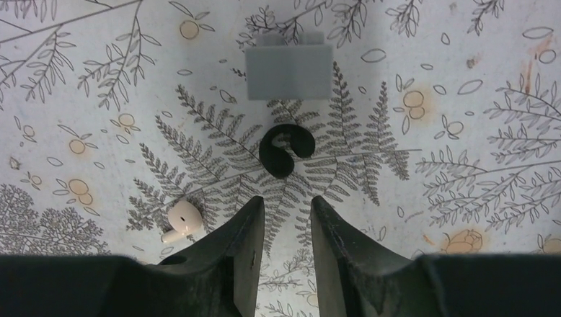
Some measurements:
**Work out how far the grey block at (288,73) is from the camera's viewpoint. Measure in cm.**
11.2 cm

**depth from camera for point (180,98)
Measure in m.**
0.152 m

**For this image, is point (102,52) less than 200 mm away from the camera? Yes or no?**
yes

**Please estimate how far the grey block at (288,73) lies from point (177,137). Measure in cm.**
7.5 cm

